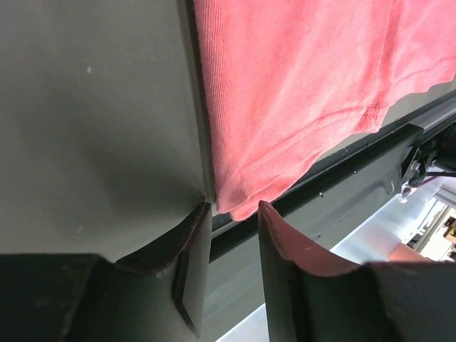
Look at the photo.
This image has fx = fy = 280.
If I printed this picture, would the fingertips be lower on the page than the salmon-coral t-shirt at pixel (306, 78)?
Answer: Yes.
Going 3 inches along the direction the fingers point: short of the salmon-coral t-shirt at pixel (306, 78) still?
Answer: No.
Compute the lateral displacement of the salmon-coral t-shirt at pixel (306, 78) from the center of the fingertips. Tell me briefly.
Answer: I'd say 1.4 inches right.
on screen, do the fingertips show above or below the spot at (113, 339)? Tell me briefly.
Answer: In the photo, the fingertips are above the spot at (113, 339).
